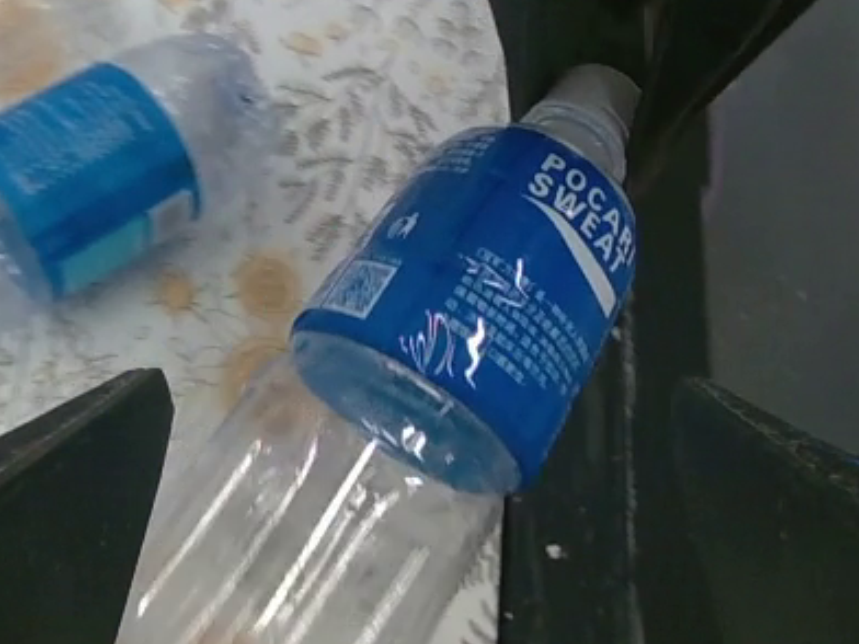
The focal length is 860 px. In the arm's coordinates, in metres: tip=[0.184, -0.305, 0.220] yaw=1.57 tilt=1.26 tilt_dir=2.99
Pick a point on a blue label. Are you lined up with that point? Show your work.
Blue label: pixel (489, 281)
Spot straight below the gripper: (191, 504)
Gap right in the image ≈ 0.021 m
Gap up in the image ≈ 0.027 m
Image right, in the arm's axes = (cos(yaw), sin(yaw)) = (cos(1.57), sin(1.57)) = (0.001, 1.000)
Image up, in the arm's axes = (-sin(yaw), cos(yaw)) = (-1.000, 0.001)
Move = gap right × image right + gap up × image up = 0.021 × (0.001, 1.000) + 0.027 × (-1.000, 0.001) = (-0.027, 0.021) m
Target = tip + move = (0.184, -0.305) + (-0.027, 0.021) = (0.157, -0.284) m
Length of the move = √((-0.027)² + 0.021²) = 0.034 m
Lined up (within 0.02 m)? 0.034 ≥ 0.02, so no
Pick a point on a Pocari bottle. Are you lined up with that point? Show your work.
Pocari bottle: pixel (314, 546)
Spot straight below the gripper: (191, 504)
Gap right in the image ≈ 0.049 m
Gap up in the image ≈ -0.014 m
Image right, in the arm's axes = (cos(yaw), sin(yaw)) = (cos(1.57), sin(1.57)) = (0.001, 1.000)
Image up, in the arm's axes = (-sin(yaw), cos(yaw)) = (-1.000, 0.001)
Move = gap right × image right + gap up × image up = 0.049 × (0.001, 1.000) + (-0.014) × (-1.000, 0.001) = (0.014, 0.049) m
Target = tip + move = (0.184, -0.305) + (0.014, 0.049) = (0.198, -0.256) m
Length of the move = √(0.014² + 0.049²) = 0.051 m
Lined up (within 0.02 m)? 0.051 ≥ 0.02, so no
